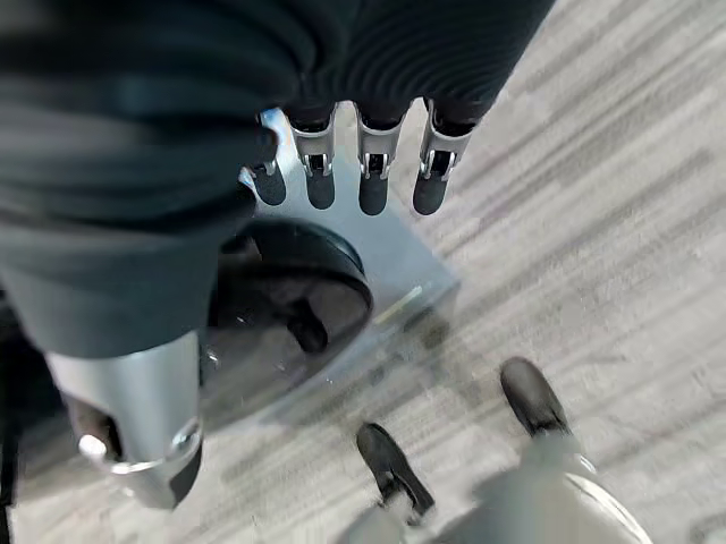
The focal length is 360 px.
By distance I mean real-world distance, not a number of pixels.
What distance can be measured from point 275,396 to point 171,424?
0.272 meters

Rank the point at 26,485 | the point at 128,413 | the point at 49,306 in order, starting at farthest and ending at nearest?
the point at 26,485
the point at 128,413
the point at 49,306

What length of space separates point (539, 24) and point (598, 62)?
71.5 centimetres

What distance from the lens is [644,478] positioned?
0.532 meters

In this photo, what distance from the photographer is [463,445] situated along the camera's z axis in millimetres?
600

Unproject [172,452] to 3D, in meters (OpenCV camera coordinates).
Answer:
(-0.042, 0.040, 0.088)

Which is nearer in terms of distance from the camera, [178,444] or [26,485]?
[178,444]

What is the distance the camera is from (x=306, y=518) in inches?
26.61

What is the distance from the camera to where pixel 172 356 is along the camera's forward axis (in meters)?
0.070

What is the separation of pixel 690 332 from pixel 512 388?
0.265m

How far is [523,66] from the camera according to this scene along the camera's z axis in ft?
2.036

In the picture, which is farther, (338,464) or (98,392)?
(338,464)

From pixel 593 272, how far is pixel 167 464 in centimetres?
65.0

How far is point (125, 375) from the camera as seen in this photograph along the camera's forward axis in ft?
0.217

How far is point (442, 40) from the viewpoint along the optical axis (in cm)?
6.1

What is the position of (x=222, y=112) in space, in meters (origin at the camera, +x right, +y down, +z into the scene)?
(-0.016, -0.023, 0.048)

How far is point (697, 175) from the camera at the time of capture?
1.720 ft

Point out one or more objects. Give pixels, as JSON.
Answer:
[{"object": "washer door", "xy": [288, 299]}]
